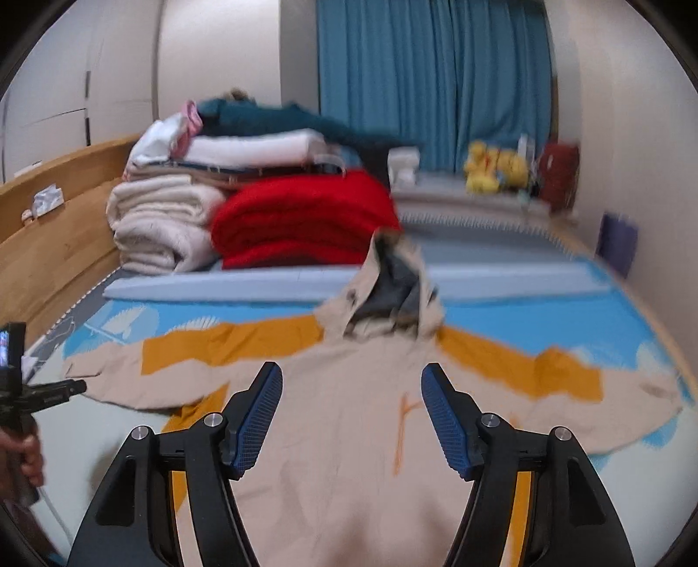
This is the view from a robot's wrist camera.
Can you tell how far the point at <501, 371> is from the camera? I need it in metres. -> Roughly 0.427 metres from the viewpoint.
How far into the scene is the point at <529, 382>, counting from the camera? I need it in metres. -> The camera is 0.396 metres from the point at <529, 382>.
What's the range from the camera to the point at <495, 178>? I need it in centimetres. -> Roughly 104.3 centimetres.
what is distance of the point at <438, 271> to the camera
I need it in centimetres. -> The camera is 73.1 centimetres from the point at <438, 271>.
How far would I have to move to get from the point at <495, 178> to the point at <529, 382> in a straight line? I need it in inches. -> About 40.1 inches.
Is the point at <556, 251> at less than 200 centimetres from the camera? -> yes
